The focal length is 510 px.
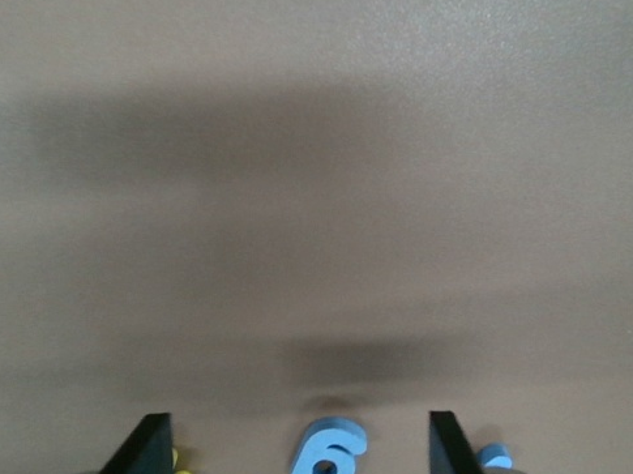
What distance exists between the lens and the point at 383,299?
7.23 inches

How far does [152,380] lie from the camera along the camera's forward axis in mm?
197

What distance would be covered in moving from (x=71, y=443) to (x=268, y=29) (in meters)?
0.179

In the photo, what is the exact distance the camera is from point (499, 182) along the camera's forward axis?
170mm

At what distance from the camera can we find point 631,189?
0.552 feet

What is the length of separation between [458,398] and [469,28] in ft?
0.440

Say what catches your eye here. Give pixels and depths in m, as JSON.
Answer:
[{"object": "blue letter", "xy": [326, 456], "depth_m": 0.196}]

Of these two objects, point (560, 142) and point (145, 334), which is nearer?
point (560, 142)

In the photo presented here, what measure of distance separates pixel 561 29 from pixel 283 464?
7.46 inches

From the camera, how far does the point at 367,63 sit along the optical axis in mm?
161

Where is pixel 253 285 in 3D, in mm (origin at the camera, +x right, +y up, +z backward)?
(-23, -18, -184)

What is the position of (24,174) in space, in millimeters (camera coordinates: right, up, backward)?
(-100, 22, -176)

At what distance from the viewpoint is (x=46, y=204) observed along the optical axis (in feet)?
0.587

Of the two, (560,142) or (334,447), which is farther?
(334,447)

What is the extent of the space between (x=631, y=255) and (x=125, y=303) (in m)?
0.184

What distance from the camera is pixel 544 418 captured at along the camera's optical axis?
195 mm

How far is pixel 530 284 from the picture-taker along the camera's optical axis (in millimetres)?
179
